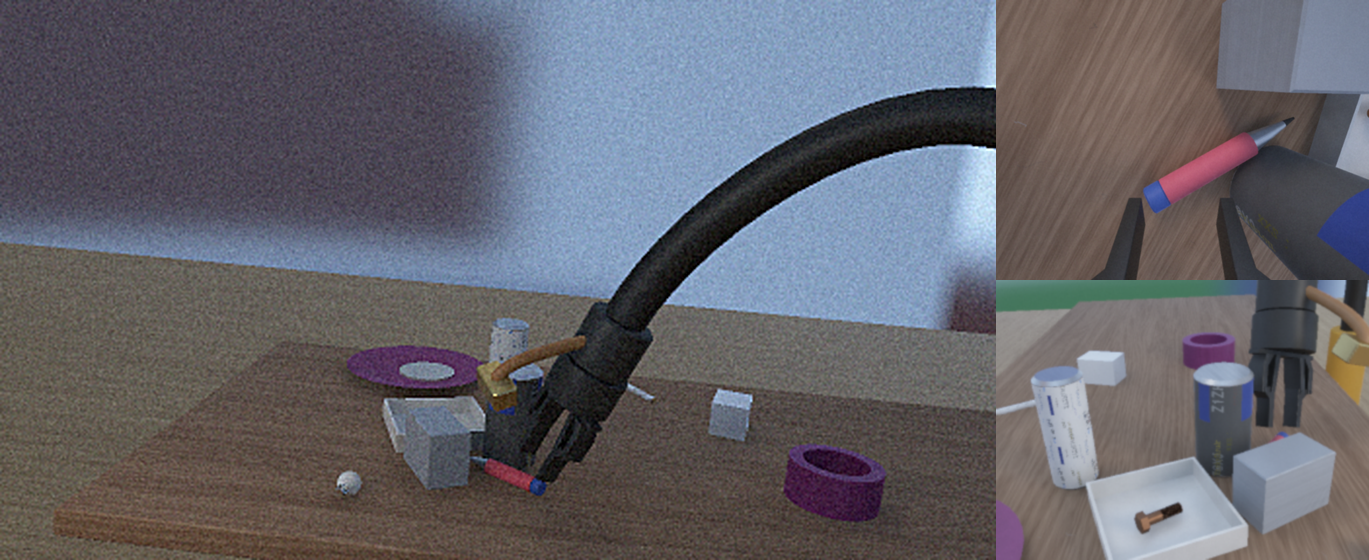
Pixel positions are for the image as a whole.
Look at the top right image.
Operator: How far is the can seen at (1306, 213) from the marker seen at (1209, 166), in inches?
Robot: approximately 2.2 in
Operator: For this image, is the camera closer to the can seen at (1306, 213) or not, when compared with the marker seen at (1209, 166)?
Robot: yes
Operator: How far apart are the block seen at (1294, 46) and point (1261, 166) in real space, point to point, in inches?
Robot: approximately 3.2 in
